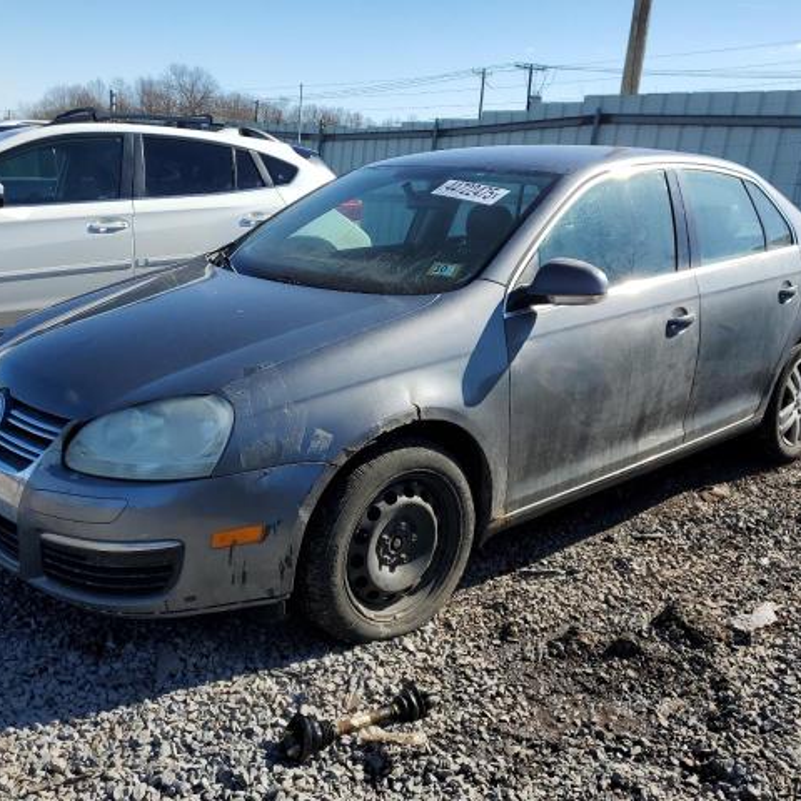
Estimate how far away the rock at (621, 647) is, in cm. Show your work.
Edge pixels: (605, 649), (643, 652)
Actual size ≈ 13.5 cm
Size in the image = √((643 − 605)² + (652 − 649)²) = 38 px
Focal length ≈ 870 px
Depth = focal length × actual size ÷ size in the image = 870 × 13.5 ÷ 38 = 309.1 cm
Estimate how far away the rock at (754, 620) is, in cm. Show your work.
Edge pixels: (732, 628), (777, 606)
Actual size ≈ 18.9 cm
Size in the image = √((777 − 732)² + (628 − 606)²) = 50 px
Depth = focal length × actual size ÷ size in the image = 870 × 18.9 ÷ 50 = 328.9 cm
